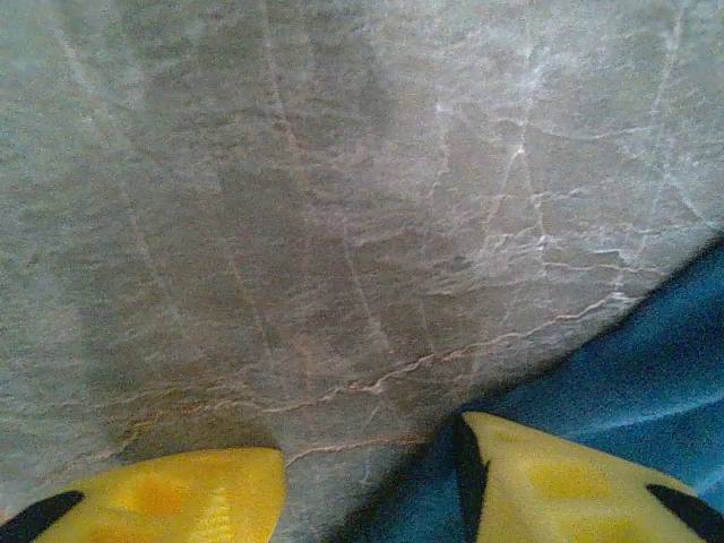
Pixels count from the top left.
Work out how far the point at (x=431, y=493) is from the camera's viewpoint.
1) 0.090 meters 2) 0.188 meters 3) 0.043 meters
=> 1
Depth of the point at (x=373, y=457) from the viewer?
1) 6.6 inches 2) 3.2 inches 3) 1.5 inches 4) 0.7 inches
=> 2
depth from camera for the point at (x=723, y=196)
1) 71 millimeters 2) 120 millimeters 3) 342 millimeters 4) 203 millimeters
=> 1
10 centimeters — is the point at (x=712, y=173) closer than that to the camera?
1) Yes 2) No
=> 1
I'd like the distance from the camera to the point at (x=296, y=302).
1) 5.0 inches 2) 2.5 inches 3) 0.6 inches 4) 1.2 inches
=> 2
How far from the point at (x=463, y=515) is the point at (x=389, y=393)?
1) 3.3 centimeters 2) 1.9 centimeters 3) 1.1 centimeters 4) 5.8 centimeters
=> 1
